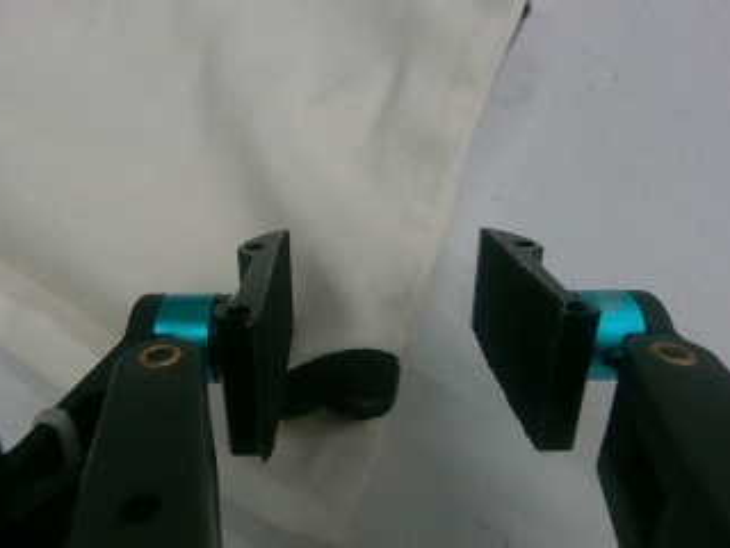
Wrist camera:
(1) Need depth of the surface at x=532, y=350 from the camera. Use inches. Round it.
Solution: 3 in.
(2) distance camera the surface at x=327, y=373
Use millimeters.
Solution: 98 mm.
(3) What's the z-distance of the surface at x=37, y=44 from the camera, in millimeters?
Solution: 177 mm.
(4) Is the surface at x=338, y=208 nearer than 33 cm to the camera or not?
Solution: Yep.
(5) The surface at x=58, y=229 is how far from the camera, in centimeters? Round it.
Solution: 14 cm.
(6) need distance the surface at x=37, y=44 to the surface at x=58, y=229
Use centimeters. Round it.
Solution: 9 cm.
